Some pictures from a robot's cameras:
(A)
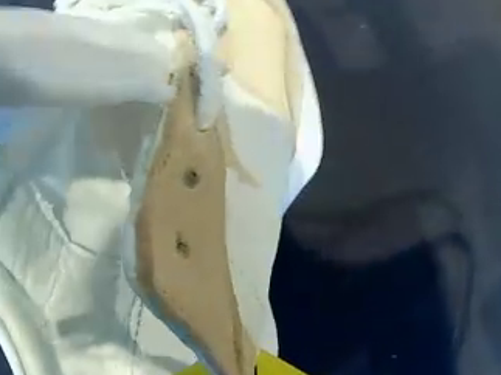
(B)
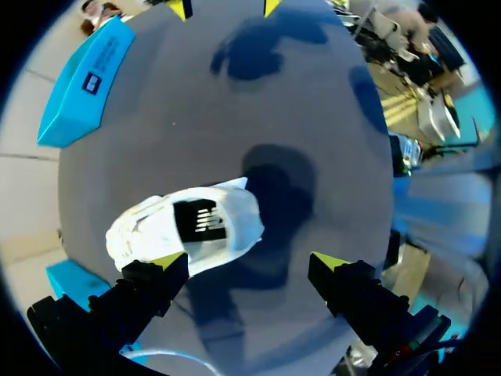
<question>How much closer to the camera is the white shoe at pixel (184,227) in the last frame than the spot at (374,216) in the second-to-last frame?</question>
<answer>3.5 cm.</answer>
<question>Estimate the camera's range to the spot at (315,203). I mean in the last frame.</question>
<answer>Roughly 23.6 cm.</answer>
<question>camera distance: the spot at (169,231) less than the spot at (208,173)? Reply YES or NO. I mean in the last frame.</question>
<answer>YES.</answer>
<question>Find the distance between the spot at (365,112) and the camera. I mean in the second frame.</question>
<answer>Roughly 22.5 cm.</answer>
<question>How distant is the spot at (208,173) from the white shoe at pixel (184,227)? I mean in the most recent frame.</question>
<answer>Roughly 8.8 cm.</answer>
